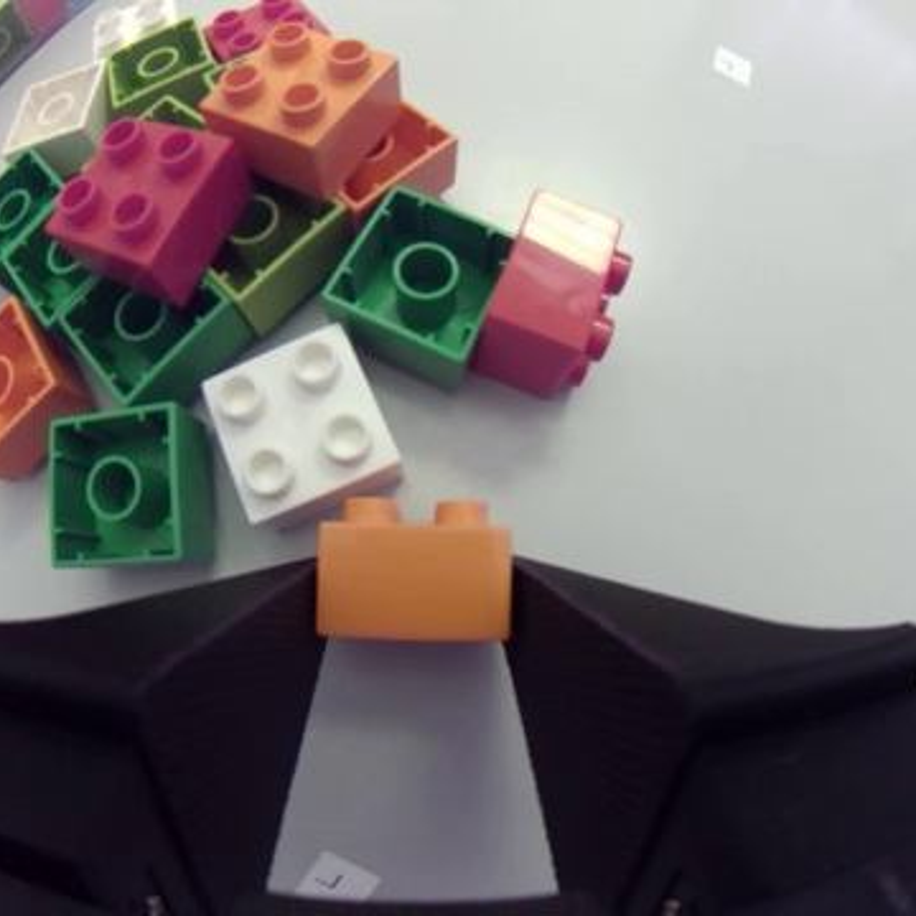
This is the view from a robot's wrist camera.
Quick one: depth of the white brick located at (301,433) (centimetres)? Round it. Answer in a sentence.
The z-distance from the camera to the white brick located at (301,433) is 11 cm.

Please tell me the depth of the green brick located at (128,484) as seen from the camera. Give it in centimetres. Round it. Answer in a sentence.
The green brick located at (128,484) lies at roughly 11 cm from the camera.

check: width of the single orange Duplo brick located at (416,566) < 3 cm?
Yes.

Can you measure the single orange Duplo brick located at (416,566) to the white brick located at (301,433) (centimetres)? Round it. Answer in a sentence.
The distance from the single orange Duplo brick located at (416,566) to the white brick located at (301,433) is 3 cm.

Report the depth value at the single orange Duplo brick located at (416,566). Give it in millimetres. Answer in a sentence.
From where the picture was taken, the single orange Duplo brick located at (416,566) is about 91 mm away.

